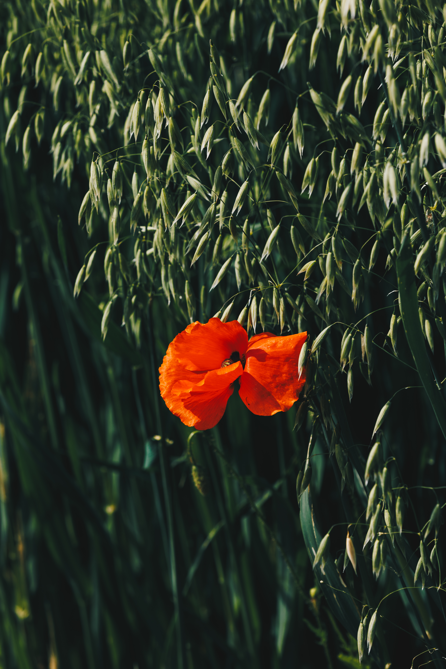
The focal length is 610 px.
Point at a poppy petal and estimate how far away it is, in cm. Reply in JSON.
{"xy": [200, 395], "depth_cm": 28.8}
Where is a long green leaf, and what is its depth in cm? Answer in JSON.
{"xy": [330, 571], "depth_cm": 30.6}
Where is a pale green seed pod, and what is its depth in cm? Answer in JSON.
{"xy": [297, 132], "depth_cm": 29.7}
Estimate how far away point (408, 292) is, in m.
0.266
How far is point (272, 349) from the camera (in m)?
0.285
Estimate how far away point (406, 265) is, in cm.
26.2
